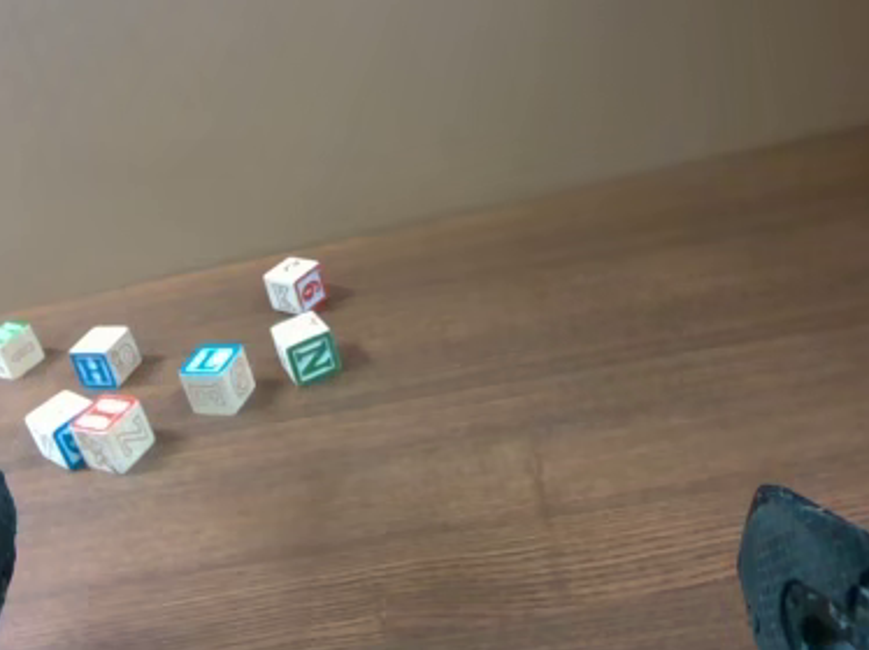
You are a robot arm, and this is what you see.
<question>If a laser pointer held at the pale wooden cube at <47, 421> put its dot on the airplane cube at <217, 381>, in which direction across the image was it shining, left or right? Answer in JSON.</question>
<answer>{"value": "right"}</answer>
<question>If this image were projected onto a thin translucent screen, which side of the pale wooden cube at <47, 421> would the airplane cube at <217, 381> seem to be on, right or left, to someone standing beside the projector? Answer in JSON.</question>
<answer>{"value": "right"}</answer>
